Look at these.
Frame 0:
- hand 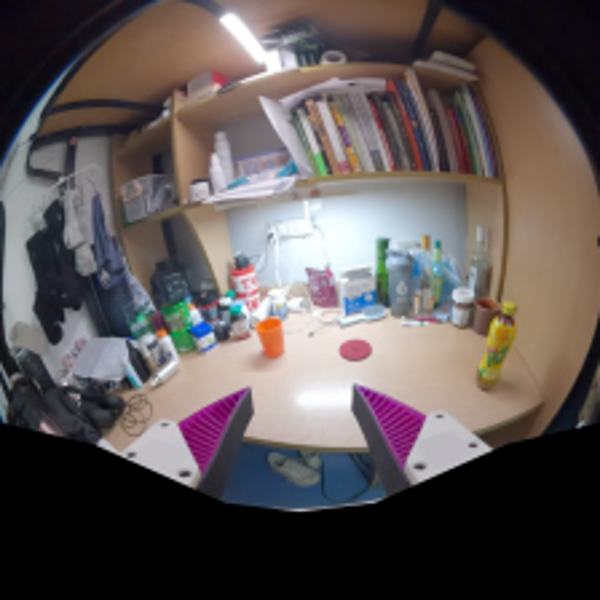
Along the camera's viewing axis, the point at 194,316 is 76.4 cm out.
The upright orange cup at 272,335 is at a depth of 62.4 cm.
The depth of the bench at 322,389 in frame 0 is 51.6 cm.
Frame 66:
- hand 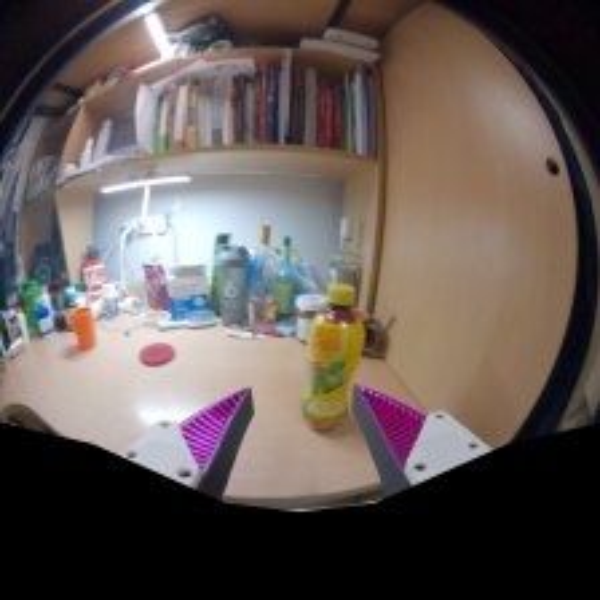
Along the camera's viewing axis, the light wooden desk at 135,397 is 29.8 cm out.
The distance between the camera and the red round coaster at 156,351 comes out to 44.2 cm.
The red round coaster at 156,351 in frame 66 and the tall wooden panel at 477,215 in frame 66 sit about 65.1 cm from each other.
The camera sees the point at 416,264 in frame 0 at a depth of 69.8 cm.
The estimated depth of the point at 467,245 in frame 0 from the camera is 76.7 cm.
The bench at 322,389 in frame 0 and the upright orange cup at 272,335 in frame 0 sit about 20.2 cm from each other.
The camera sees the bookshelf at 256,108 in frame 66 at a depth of 43.0 cm.
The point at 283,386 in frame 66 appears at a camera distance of 40.0 cm.
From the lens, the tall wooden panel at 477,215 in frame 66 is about 23.9 cm away.
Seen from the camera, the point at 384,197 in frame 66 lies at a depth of 50.4 cm.
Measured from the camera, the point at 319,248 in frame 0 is 101.1 cm away.
